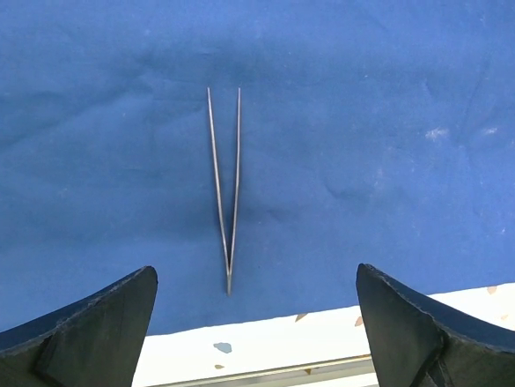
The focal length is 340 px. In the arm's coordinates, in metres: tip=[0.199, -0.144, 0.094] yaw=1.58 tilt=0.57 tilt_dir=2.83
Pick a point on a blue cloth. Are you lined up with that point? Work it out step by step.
Blue cloth: pixel (398, 116)
Going straight down, the gripper lands at: (237, 215)
Offset right in the picture ~ 0.107 m
Offset up in the picture ~ 0.062 m
Picture right, in the arm's axes = (cos(yaw), sin(yaw)) = (cos(1.58), sin(1.58)) = (-0.009, 1.000)
Picture up, in the arm's axes = (-sin(yaw), cos(yaw)) = (-1.000, -0.009)
Move = offset right * picture right + offset up * picture up = 0.107 * (-0.009, 1.000) + 0.062 * (-1.000, -0.009) = (-0.063, 0.106) m
Goal = tip + move = (0.199, -0.144) + (-0.063, 0.106) = (0.136, -0.038) m
Distance to move = sqrt((-0.063)**2 + 0.106**2) = 0.123 m
Lined up (within 0.02 m)? 0.123 >= 0.02, so no
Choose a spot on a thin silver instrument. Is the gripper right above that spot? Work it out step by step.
Thin silver instrument: pixel (228, 251)
Going straight down, the gripper lands at: (237, 215)
Offset right in the picture ~ -0.006 m
Offset up in the picture ~ -0.025 m
Picture right, in the arm's axes = (cos(yaw), sin(yaw)) = (cos(1.58), sin(1.58)) = (-0.009, 1.000)
Picture up, in the arm's axes = (-sin(yaw), cos(yaw)) = (-1.000, -0.009)
Move = offset right * picture right + offset up * picture up = -0.006 * (-0.009, 1.000) + (-0.025) * (-1.000, -0.009) = (0.025, -0.006) m
Goal = tip + move = (0.199, -0.144) + (0.025, -0.006) = (0.224, -0.150) m
Distance to move = sqrt(0.025**2 + (-0.006)**2) = 0.026 m
Lined up (within 0.02 m)? 0.026 >= 0.02, so no
